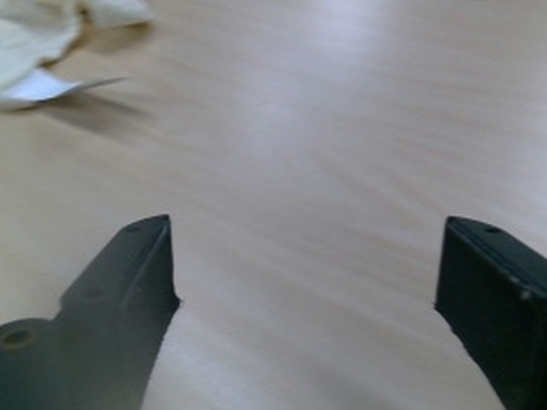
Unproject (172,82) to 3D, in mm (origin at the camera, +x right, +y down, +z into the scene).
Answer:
(-61, -73, 267)

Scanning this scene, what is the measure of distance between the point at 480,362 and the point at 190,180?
0.487 ft

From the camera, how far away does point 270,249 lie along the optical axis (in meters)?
0.175

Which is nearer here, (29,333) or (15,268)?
(29,333)

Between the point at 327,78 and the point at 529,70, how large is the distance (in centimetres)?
12.1

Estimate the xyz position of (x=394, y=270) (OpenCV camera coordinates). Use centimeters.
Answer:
(4.6, 2.5, 16.8)

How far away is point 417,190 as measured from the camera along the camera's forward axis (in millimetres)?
198

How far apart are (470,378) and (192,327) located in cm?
9.2

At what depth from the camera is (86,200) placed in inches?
7.73

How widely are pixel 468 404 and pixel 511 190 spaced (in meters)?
0.104

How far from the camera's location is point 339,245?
176mm

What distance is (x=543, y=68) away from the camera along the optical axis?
0.885ft

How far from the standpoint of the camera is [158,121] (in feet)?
0.783

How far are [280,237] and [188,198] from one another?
0.047 m

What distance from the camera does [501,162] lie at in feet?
0.689

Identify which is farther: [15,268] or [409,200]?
[409,200]

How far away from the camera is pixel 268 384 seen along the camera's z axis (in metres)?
0.137

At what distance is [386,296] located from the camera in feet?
0.523

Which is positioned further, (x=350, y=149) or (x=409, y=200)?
(x=350, y=149)

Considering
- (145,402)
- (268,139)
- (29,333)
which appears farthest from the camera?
(268,139)

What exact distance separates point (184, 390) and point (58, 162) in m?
0.137

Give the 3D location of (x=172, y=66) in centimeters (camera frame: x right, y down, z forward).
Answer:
(-6.4, -8.8, 28.2)

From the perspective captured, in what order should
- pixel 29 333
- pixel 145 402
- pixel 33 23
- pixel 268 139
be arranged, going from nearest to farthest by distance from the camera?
pixel 29 333 → pixel 145 402 → pixel 268 139 → pixel 33 23
